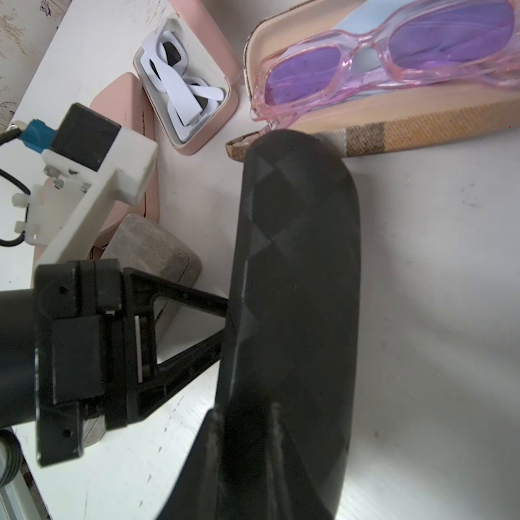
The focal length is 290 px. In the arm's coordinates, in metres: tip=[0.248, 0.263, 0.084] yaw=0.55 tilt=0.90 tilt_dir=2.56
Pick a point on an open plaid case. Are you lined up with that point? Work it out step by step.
Open plaid case: at (450, 122)
Going straight down, the gripper lands at: (237, 425)
Error right in the picture ≈ 0.085 m
Error up in the picture ≈ 0.116 m
Picture right, in the arm's axes = (cos(yaw), sin(yaw)) = (cos(0.55), sin(0.55)) = (0.853, 0.523)
Picture up, in the arm's axes = (-sin(yaw), cos(yaw)) = (-0.523, 0.853)
Move = error right × picture right + error up × picture up = 0.085 × (0.853, 0.523) + 0.116 × (-0.523, 0.853) = (0.012, 0.143) m
New position = tip + move = (0.248, 0.263) + (0.012, 0.143) = (0.260, 0.406) m
Length of the move = √(0.012² + 0.143²) = 0.144 m
Lined up (within 0.02 m)? 0.144 ≥ 0.02, so no
